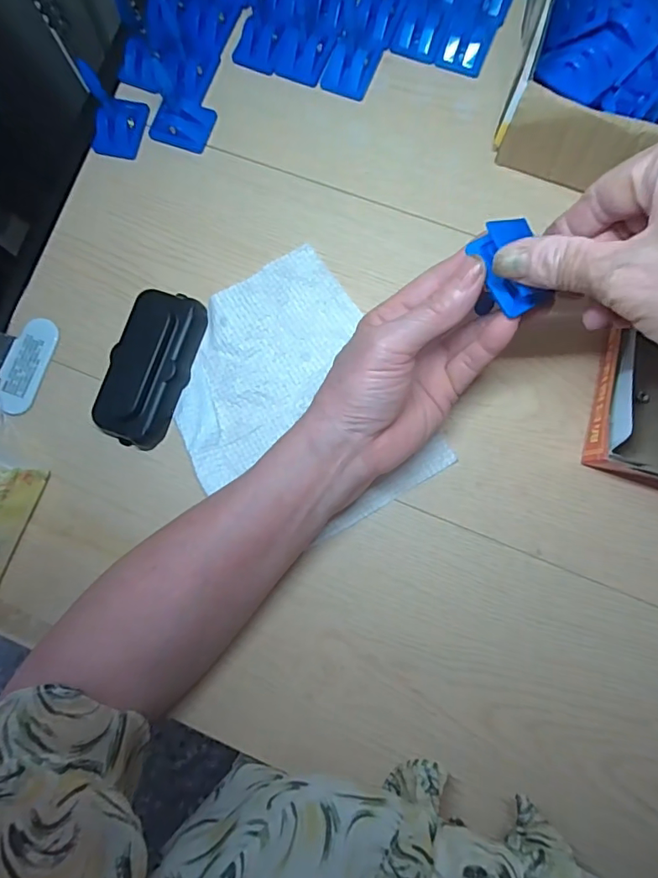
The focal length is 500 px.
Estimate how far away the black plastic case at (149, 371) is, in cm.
34.8
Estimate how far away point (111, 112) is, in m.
0.347
